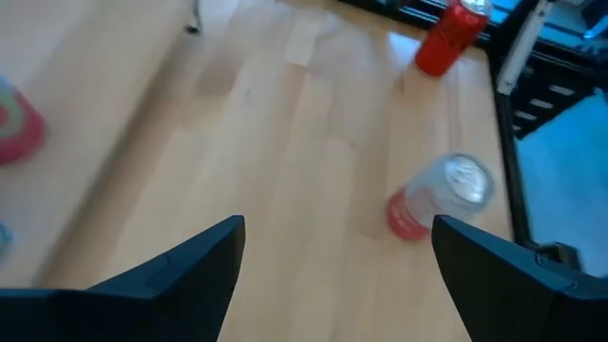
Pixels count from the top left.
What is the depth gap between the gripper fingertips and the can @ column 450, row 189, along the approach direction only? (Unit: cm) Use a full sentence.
The forward distance from the fingertips along the approach axis to the can @ column 450, row 189 is 16cm.
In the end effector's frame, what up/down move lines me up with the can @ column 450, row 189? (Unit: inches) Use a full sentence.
The TCP, moving up or down in the gripper's frame to center on the can @ column 450, row 189, needs to go 2in down.
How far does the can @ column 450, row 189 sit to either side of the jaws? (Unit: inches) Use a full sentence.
The sideways correction needed to align the end effector with the can @ column 450, row 189 is 5in right.
